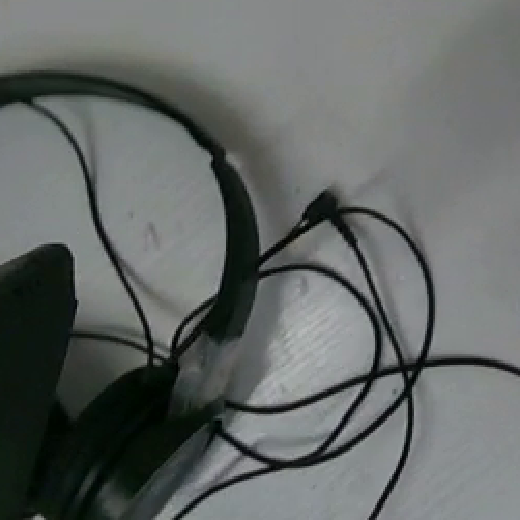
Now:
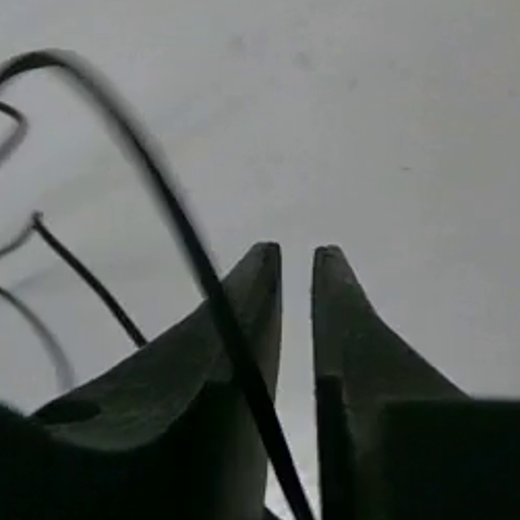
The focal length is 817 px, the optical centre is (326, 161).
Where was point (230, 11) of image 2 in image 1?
[133, 192]
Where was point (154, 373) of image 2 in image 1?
on the gripper
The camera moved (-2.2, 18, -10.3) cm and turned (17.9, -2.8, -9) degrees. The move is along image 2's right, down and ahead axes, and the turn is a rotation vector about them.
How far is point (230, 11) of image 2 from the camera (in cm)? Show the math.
Same point in image 1: (133, 192)
Lens distortion: small
Corrected for the turn = (133, 192) rotated by (-17.9, 2.8, 9) degrees = (142, 427)
Shift in y = 427 - 11 = 416 px
Pixels from centre = 427 - 161 = 266 px
Depth = (focal length * move down - pixels from centre * move ahead) / shift = (817 * 18 - 266 * (-10.3)) / 416 = (14706 - (-2739.8)) / 416 = 17445.8 / 416 = 41.9 cm
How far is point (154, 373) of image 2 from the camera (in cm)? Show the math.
Same point in image 1: it moves with the camera, so can't triangulate
Depth by eye: about 8.7 cm
